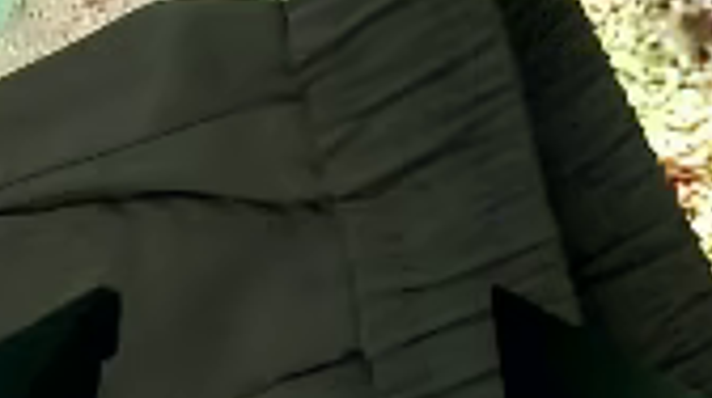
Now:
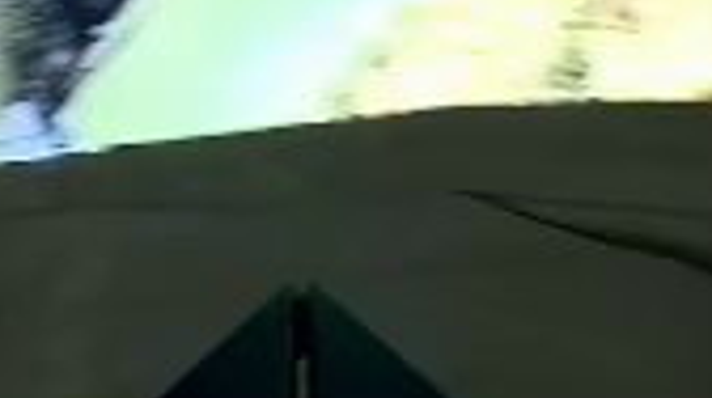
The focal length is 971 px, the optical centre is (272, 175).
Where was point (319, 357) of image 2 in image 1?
on the gripper
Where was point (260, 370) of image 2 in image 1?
on the gripper
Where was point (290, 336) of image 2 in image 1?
on the gripper
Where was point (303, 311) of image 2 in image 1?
on the gripper
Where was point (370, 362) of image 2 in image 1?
on the gripper
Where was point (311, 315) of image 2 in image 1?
on the gripper
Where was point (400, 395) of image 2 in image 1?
on the gripper
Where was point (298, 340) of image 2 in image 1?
on the gripper
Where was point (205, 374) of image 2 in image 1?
on the gripper
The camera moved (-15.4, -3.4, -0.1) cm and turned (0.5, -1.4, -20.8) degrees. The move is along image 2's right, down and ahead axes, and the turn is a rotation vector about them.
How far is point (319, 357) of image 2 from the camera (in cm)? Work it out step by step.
Same point in image 1: it moves with the camera, so can't triangulate
Estimated depth ~ 16.1 cm
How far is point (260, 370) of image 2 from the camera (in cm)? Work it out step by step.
Same point in image 1: it moves with the camera, so can't triangulate
Estimated depth ~ 15.6 cm
